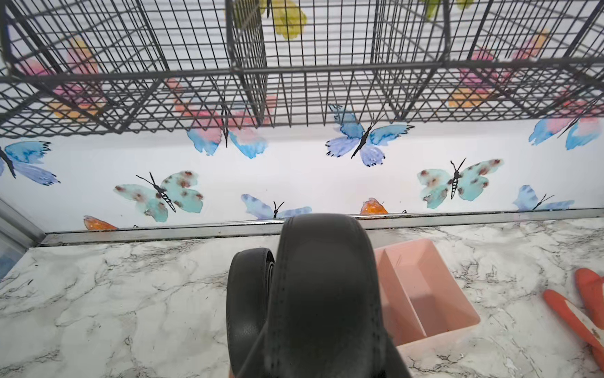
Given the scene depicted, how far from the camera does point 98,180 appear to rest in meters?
0.411

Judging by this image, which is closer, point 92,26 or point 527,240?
point 92,26

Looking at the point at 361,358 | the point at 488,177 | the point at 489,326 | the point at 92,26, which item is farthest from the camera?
the point at 488,177

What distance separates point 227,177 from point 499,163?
0.480 meters

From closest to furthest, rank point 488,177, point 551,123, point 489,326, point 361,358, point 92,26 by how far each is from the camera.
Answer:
1. point 361,358
2. point 92,26
3. point 489,326
4. point 551,123
5. point 488,177

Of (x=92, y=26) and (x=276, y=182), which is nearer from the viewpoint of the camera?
(x=92, y=26)

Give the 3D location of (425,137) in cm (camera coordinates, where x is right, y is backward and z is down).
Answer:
(20.0, -36.4, -7.8)

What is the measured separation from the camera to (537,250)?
39.2 centimetres

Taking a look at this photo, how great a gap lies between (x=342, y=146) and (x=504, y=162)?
0.957 ft

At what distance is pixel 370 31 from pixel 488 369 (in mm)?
416

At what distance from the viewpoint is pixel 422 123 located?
35.0 centimetres

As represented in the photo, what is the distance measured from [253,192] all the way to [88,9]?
0.283 m

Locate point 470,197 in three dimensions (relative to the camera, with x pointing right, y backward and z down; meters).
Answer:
(0.334, -0.438, 0.017)

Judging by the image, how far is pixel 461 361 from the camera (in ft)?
0.941

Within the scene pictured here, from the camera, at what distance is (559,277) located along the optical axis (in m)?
0.356

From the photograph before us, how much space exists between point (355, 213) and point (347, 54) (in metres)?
0.285

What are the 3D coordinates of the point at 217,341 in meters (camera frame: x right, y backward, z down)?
(-0.116, -0.320, 0.197)

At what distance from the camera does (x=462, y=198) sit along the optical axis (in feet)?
1.445

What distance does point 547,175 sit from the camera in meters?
0.401

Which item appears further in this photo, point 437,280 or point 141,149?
point 141,149

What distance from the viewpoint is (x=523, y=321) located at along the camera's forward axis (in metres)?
0.314

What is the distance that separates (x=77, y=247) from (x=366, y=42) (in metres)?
0.572

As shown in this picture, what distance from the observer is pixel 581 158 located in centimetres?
37.5
